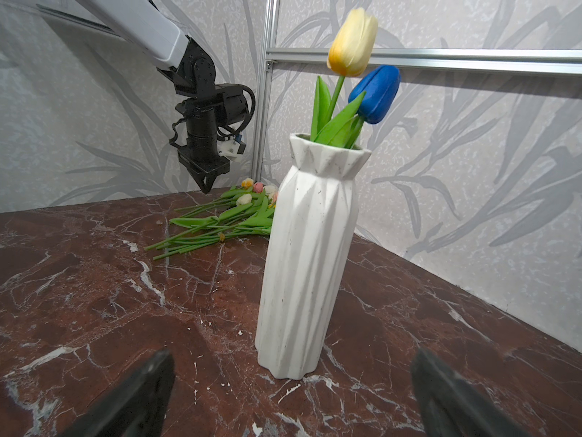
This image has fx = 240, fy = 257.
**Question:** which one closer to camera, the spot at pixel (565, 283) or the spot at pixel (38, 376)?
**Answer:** spot at pixel (38, 376)

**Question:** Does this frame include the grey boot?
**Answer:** No.

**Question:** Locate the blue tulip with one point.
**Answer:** (376, 95)

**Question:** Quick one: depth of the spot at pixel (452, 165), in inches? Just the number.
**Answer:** 20.5

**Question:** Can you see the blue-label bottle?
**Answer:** No.

